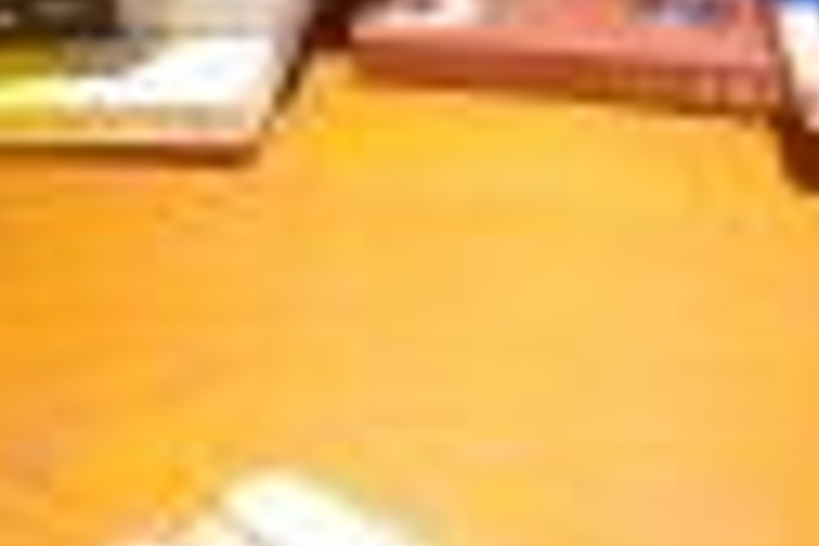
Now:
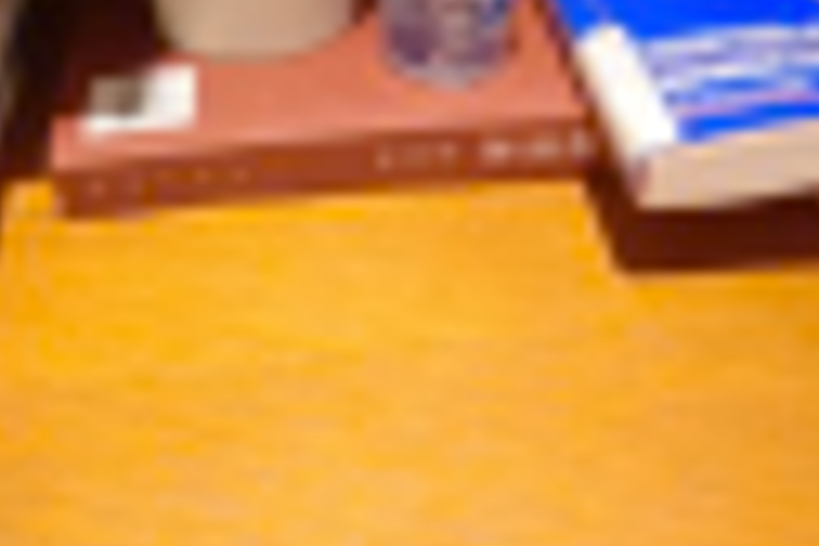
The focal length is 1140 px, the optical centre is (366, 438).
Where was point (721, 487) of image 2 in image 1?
out of view
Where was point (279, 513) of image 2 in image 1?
[499, 285]
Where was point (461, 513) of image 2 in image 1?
[638, 309]
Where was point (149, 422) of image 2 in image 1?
[406, 216]
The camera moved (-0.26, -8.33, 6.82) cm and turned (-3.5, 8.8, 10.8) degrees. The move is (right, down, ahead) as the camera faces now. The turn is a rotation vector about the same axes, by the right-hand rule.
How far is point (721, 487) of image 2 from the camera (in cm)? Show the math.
Match in image 1: out of view, so can't triangulate
Depth by eye ≈ 26.0 cm
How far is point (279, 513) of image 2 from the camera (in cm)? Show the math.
Match in image 1: (499, 285)
Lens distortion: small
Corrected for the turn = (499, 285) rotated by (3.5, -8.8, -10.8) degrees = (287, 209)
Shift in y = 209 - 513 = -304 px
Pixels from centre = 209 - 438 = -229 px
Depth = (focal length × move down - pixels from centre × move ahead) / shift = (1140 × (-8.33) - (-229) × 6.82) / (-304) = (-9496.2 - (-1561.78)) / (-304) = -7934.42 / (-304) = 26.1 cm
